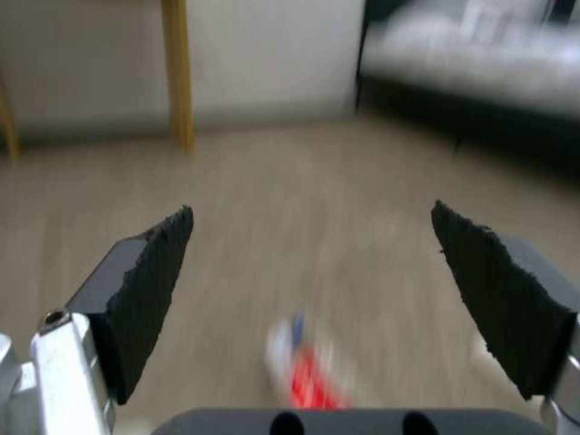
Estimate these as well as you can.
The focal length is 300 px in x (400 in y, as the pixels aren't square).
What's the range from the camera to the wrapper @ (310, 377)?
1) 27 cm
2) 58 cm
2
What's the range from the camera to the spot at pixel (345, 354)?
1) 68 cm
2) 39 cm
1
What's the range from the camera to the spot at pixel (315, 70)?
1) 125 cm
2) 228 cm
2
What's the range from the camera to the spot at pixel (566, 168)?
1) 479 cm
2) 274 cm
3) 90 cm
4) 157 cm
4
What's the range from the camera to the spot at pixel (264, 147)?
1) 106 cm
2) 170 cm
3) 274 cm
2
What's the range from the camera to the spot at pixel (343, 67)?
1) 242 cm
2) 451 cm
1
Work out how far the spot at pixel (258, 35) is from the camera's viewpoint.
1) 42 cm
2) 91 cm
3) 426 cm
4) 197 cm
4
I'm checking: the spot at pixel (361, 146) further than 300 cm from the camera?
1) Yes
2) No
2
